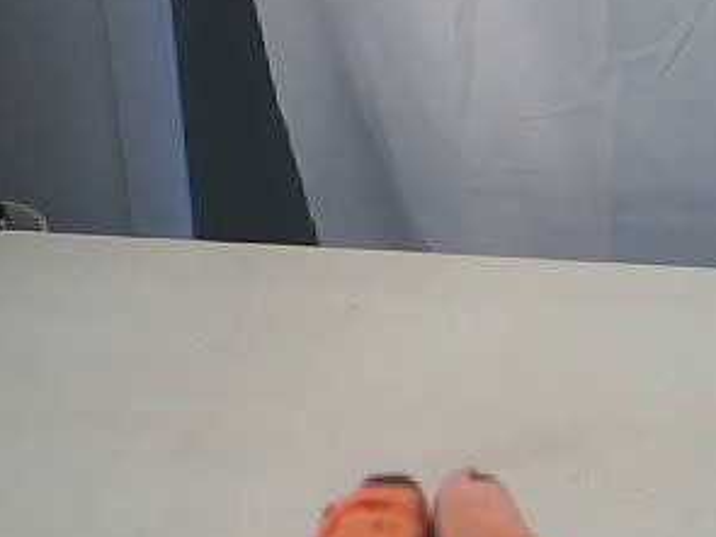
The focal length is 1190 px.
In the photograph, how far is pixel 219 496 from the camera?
51.5 cm

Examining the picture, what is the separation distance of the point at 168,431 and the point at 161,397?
1.36 inches

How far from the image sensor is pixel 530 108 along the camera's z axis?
855mm

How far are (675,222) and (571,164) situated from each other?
0.088 m

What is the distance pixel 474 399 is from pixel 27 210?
481mm

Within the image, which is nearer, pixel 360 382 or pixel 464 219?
pixel 360 382

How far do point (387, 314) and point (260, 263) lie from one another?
109 millimetres

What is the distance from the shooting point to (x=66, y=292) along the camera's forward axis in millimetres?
709

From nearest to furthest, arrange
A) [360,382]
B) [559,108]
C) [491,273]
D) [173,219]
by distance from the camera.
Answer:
1. [360,382]
2. [491,273]
3. [559,108]
4. [173,219]

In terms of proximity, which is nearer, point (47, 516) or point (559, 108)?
point (47, 516)

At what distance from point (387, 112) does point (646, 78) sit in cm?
19.0

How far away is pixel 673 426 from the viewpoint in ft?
1.814

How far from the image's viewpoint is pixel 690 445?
537mm

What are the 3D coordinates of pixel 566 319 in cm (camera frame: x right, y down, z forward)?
(11.6, 2.8, 66.0)

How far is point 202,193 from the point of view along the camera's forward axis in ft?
3.383

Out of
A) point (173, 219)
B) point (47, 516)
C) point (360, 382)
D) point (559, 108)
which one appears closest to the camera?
point (47, 516)

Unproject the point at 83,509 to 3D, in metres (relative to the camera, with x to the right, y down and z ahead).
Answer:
(-0.114, 0.100, 0.509)

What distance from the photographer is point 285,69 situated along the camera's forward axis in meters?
0.900

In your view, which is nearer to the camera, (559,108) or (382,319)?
(382,319)

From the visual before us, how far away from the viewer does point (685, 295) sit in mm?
683

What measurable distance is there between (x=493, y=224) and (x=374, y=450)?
1.268 feet

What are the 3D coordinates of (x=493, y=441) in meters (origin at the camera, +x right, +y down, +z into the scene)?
(0.063, 0.079, 0.549)

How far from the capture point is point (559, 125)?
855 millimetres
